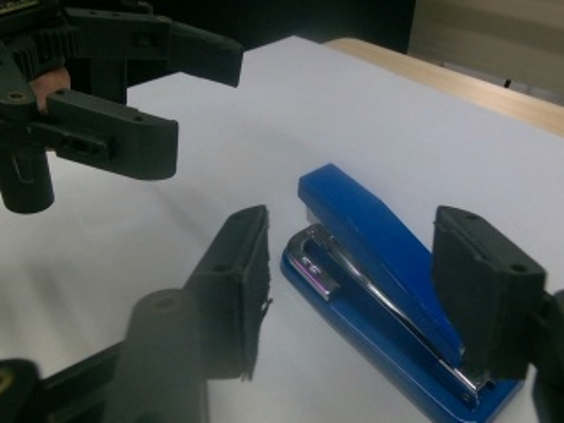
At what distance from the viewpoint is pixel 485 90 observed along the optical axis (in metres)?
0.418

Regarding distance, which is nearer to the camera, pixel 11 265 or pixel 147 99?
pixel 11 265

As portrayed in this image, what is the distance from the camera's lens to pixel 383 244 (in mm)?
171

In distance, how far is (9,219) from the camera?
29.6 cm

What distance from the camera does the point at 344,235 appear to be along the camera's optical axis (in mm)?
184

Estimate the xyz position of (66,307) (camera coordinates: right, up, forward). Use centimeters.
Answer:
(-12.2, -5.5, 22.8)

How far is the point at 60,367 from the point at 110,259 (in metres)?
0.071

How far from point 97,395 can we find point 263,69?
0.457m

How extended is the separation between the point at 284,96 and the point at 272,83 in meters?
0.036

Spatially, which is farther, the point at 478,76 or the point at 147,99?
the point at 478,76

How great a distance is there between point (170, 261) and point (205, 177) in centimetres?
8.8

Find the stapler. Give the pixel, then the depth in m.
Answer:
[367,238], 0.173 m

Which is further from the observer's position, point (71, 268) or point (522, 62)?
point (522, 62)

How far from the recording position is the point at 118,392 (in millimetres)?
48

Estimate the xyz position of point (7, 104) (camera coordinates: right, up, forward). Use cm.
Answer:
(-8.2, 3.2, 12.2)

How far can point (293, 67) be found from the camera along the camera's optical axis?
464mm

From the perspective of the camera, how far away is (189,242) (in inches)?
10.14

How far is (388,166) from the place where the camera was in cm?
29.8
